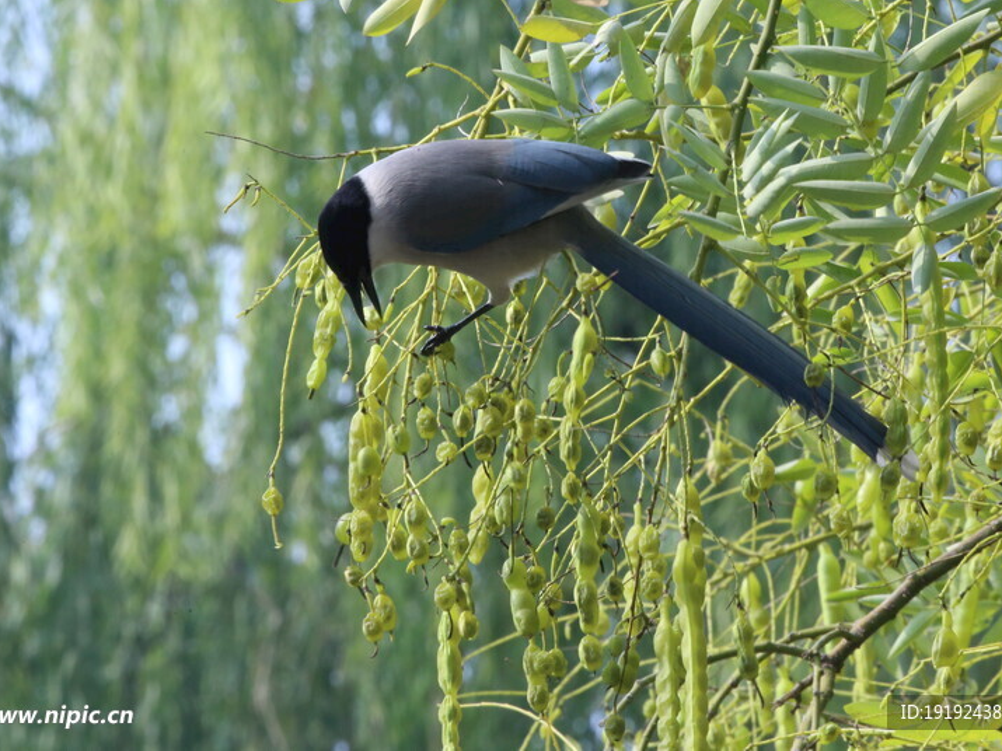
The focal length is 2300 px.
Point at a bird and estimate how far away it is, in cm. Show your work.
Position in the image: (537, 224)
Endpoints: (356, 173), (915, 461)
Size in pixels = sqrt((915 - 356)^2 + (461 - 173)^2) = 629 px
Actual size: about 34.0 cm
Depth = focal length * actual size / size in pixels = 2300 * 34.0 / 629 = 124.3 cm
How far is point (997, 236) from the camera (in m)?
1.056
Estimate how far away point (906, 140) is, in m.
0.985
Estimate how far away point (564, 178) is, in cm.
122.4
